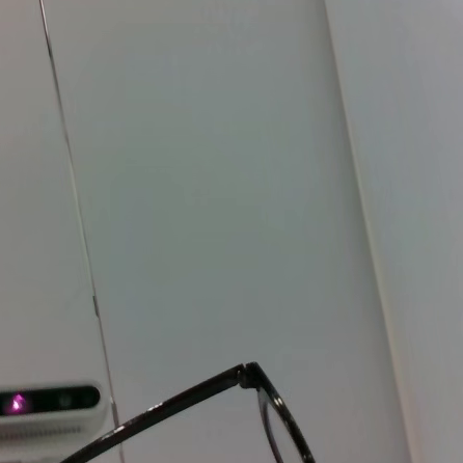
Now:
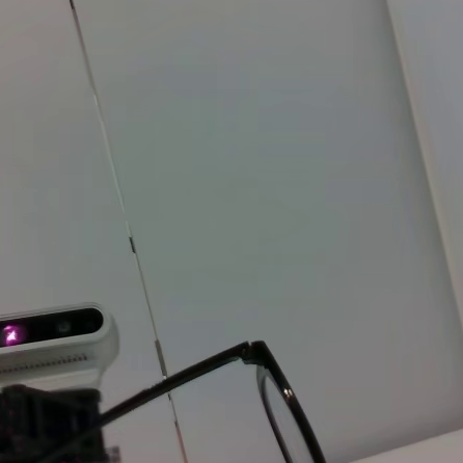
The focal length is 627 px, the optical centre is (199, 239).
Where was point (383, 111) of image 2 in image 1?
[333, 193]
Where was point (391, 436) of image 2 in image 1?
out of view
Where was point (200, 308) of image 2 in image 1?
[155, 368]
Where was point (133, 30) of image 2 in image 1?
[109, 102]
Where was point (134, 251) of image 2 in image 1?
[97, 314]
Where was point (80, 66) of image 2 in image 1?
[56, 132]
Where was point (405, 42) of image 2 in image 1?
[355, 133]
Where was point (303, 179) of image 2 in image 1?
[258, 250]
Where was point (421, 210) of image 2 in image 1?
[364, 285]
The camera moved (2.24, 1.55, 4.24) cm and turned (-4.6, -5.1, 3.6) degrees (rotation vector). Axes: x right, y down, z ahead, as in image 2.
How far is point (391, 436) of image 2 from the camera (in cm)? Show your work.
Same point in image 1: out of view, so can't triangulate
Depth ~ 77.7 cm
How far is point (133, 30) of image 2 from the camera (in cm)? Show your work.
Same point in image 1: (109, 102)
Lens distortion: small
Corrected for the turn = (109, 102) rotated by (4.6, 5.1, -3.6) degrees = (154, 54)
Parallax in y = 54 - 30 = 24 px
Pixels from centre = 54 - 239 = -185 px
Depth = (focal length * move down - pixels from centre * move ahead) / parallax = (627 * 1.55 - (-185) * 4.24) / 24 = (971.85 - (-784.4)) / 24 = 1756.25 / 24 = 73.2 cm
